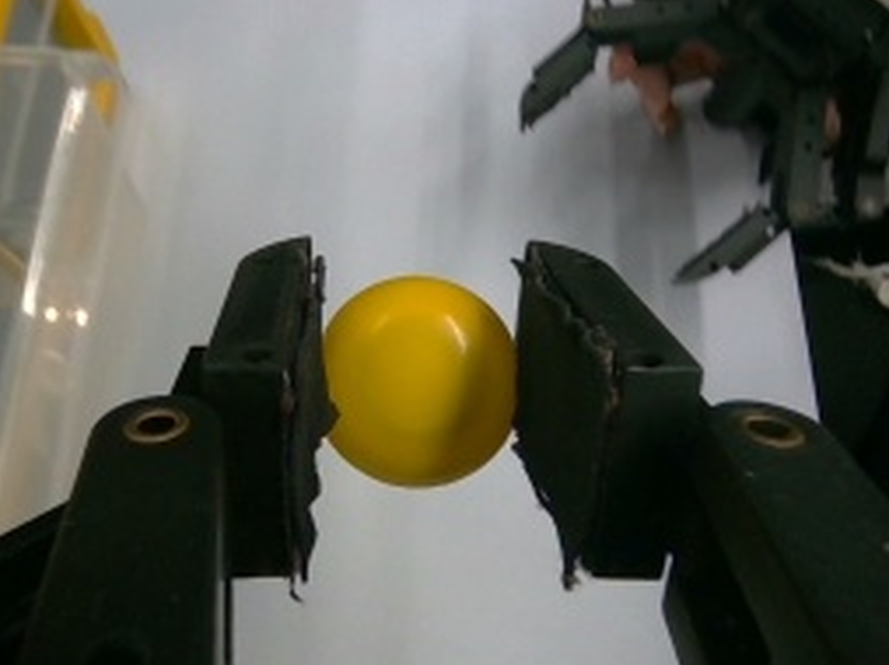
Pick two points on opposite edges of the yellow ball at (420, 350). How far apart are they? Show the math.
Physical size ~ 2.5 cm
Endpoints: (420, 274), (420, 484)
Size in pixels = 484 - 274 = 210 px
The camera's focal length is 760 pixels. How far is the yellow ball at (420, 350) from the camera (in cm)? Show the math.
Distance from the camera = focal length * physical size / size in pixels = 760 * 2.5 / 210 = 9.0 cm
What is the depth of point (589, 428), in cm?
7.5
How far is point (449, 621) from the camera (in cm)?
31.8
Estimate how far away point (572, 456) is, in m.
0.079
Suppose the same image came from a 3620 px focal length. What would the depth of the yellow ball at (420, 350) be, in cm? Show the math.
Distance from the camera = focal length * physical size / size in pixels = 3620 * 2.5 / 210 = 43.1 cm
